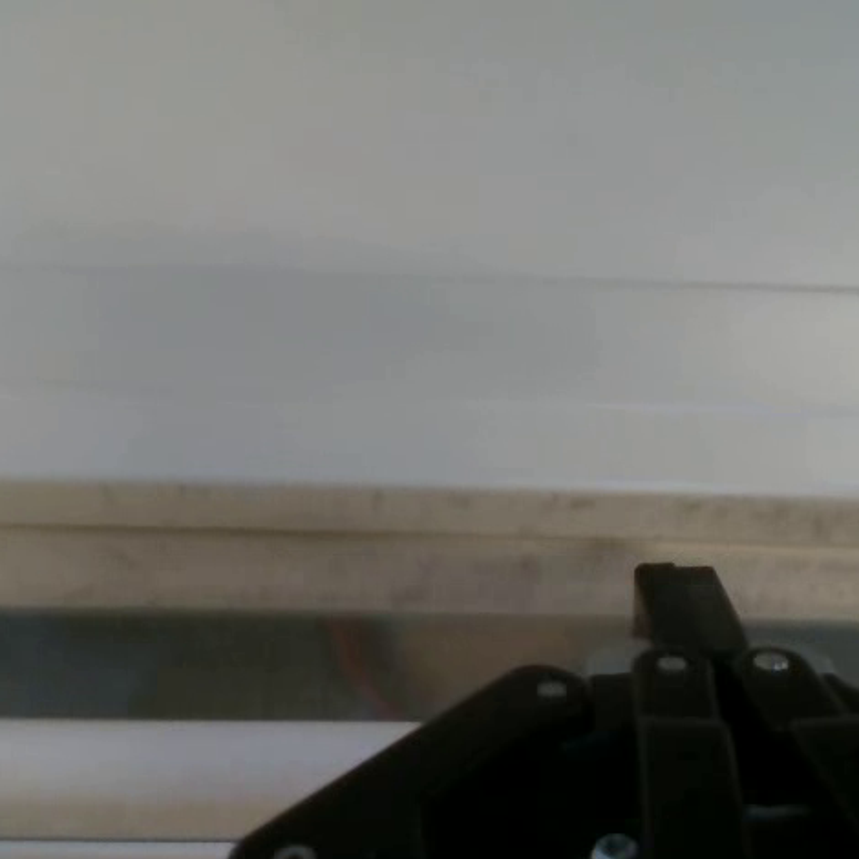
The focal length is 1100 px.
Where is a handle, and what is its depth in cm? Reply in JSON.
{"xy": [95, 768], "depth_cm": 19.7}
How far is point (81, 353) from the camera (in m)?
0.233
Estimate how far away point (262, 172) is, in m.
0.266
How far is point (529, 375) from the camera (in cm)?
23.7
